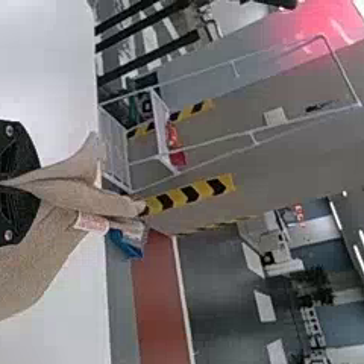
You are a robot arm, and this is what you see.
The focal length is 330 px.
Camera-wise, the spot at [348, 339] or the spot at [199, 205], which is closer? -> The spot at [199, 205]
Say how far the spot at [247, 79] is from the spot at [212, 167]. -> Approx. 2.3 feet
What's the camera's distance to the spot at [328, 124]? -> Approx. 6.7 feet
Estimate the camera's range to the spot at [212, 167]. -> Approx. 7.3 feet
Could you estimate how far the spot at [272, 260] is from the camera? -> Approx. 28.6 feet
